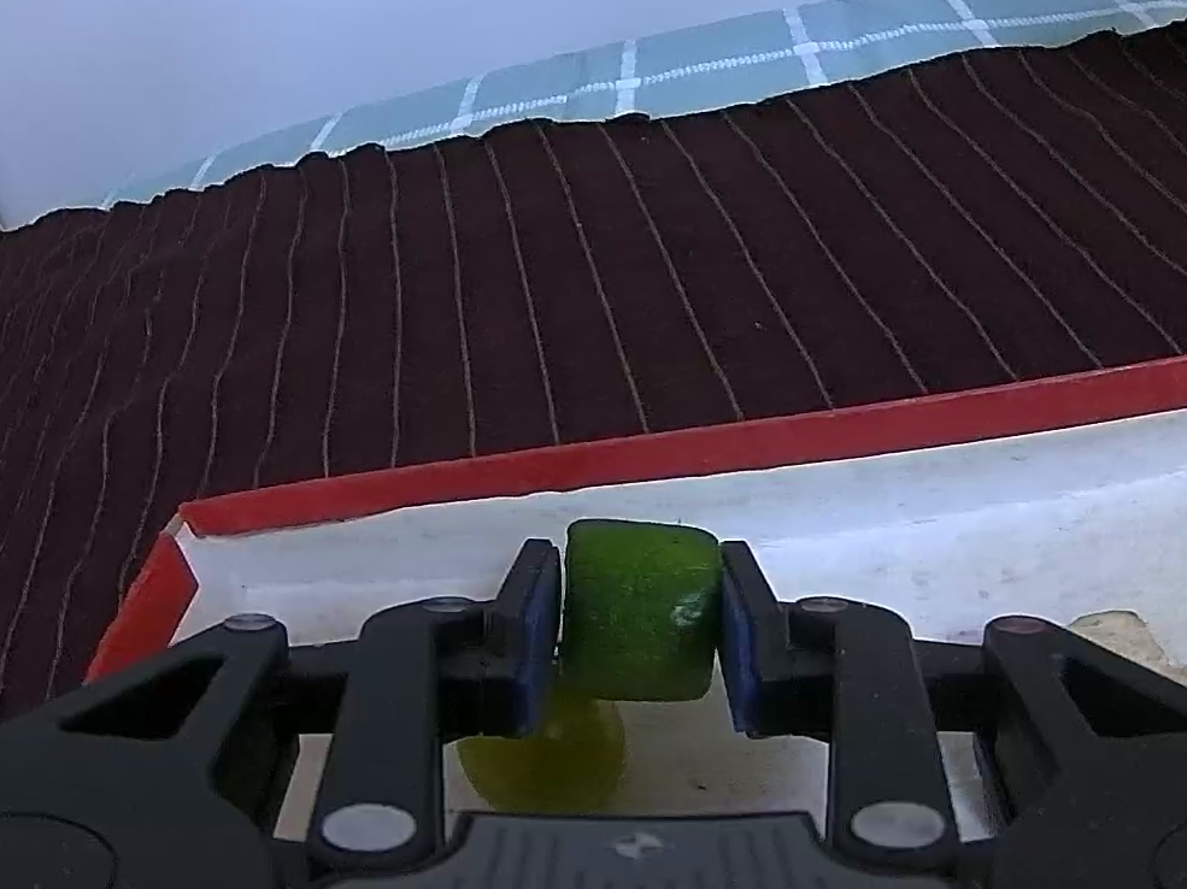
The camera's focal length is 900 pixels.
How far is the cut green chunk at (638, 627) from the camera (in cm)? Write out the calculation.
Physical span ≈ 2.9 cm
Edge pixels: (634, 700), (646, 522)
Apparent span = √((646 − 634)² + (700 − 522)²) = 178 px
Depth = focal length × physical span ÷ apparent span = 900 × 2.9 ÷ 178 = 14.7 cm
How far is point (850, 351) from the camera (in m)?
0.252
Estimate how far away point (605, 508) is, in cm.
20.0
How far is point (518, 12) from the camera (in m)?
0.720
